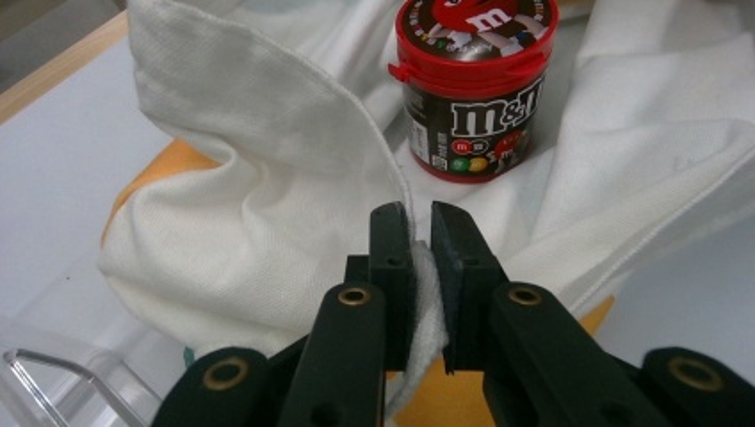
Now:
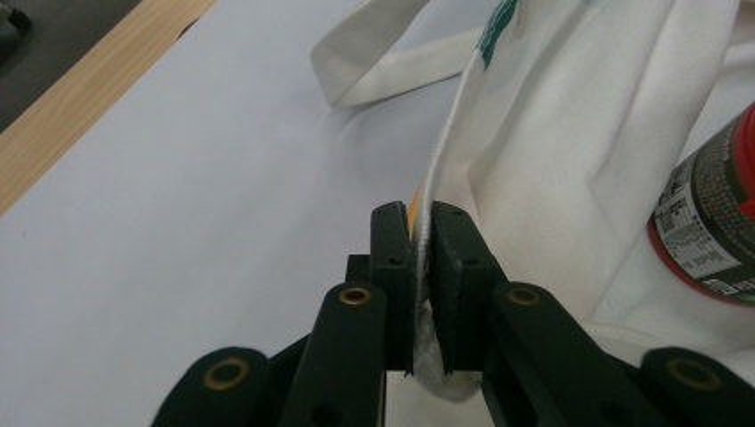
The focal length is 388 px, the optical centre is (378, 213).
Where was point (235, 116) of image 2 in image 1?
[117, 112]
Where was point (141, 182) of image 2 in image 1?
[27, 165]
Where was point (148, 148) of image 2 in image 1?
[39, 141]
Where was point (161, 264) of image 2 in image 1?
[29, 220]
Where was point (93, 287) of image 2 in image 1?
out of view
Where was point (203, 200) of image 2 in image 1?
[78, 170]
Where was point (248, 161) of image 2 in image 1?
[120, 139]
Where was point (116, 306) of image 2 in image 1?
out of view
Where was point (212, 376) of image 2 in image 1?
on the gripper
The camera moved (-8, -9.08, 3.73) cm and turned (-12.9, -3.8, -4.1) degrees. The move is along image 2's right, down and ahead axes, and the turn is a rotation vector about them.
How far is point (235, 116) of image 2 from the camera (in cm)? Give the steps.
Same point in image 1: (117, 112)
Lens distortion: small
Without the rotation = (117, 112) rotated by (12.9, 3.8, 4.1) degrees = (142, -1)
Shift in y = -1 - 116 = -117 px
Pixels from centre = -1 - 213 = -214 px
Depth = (focal length × move down - pixels from centre × move ahead) / shift = (388 × (-9.08) - (-214) × 3.73) / (-117) = (-3523.04 - (-798.22)) / (-117) = -2724.82 / (-117) = 23.3 cm
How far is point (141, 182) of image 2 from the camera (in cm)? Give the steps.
Same point in image 1: (27, 165)
Lens distortion: small
Without the rotation = (27, 165) rotated by (12.9, 3.8, 4.1) degrees = (59, 53)
Shift in y = 53 - 182 = -129 px
Pixels from centre = 53 - 213 = -160 px
Depth = (focal length × move down - pixels from centre × move ahead) / shift = (388 × (-9.08) - (-160) × 3.73) / (-129) = (-3523.04 - (-596.8)) / (-129) = -2926.24 / (-129) = 22.7 cm
